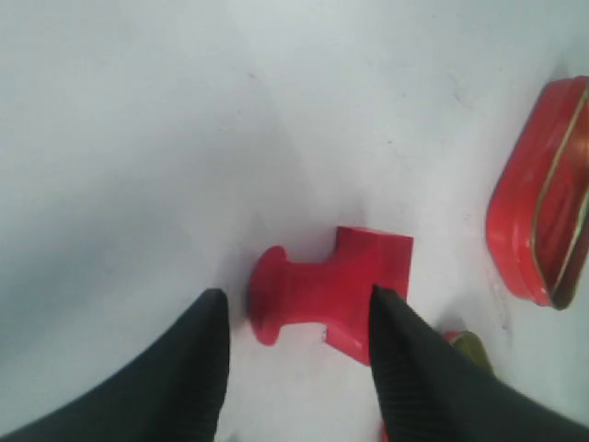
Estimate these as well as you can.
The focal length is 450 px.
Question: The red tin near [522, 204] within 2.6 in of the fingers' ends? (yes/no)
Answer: no

